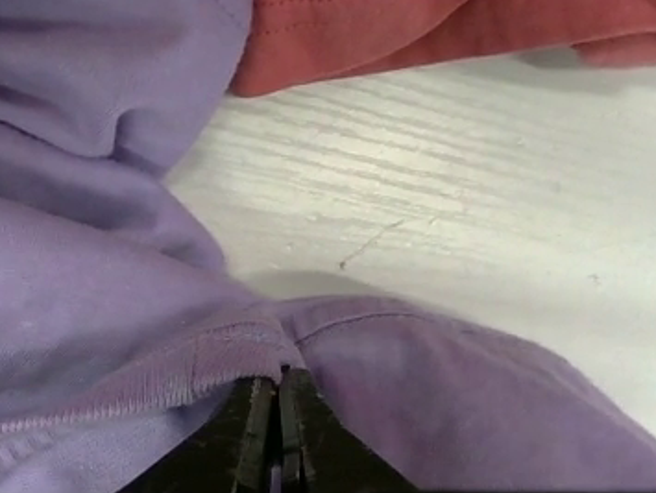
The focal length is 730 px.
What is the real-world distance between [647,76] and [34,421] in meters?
0.182

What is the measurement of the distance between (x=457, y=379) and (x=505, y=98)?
0.079 meters

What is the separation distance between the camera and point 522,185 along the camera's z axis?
0.675 ft

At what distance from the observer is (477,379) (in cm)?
16.9

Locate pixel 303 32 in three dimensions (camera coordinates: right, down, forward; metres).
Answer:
(-0.005, -0.047, 0.163)

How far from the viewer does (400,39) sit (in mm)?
171

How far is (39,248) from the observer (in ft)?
0.455

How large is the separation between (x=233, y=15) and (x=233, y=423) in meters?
0.085

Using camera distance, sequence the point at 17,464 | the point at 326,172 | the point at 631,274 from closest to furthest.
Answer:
the point at 17,464 < the point at 326,172 < the point at 631,274

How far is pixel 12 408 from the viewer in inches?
5.68

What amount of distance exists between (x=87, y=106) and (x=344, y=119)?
0.234 feet

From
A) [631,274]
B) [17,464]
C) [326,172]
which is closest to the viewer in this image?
[17,464]

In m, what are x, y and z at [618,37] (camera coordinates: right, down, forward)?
(0.067, -0.048, 0.175)

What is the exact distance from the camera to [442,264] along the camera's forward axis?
20.4 cm

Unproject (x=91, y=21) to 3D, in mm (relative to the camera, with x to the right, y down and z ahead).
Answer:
(-47, -45, 145)

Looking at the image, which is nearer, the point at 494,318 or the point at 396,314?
the point at 396,314

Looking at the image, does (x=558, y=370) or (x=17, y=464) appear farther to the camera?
(x=558, y=370)

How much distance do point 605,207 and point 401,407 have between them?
0.091 meters

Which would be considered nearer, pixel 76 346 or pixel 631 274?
pixel 76 346

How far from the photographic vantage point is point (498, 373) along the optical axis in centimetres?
17.1

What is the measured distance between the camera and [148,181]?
16.0 centimetres

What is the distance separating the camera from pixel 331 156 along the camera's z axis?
0.191 m

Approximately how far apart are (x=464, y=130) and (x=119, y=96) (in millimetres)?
97
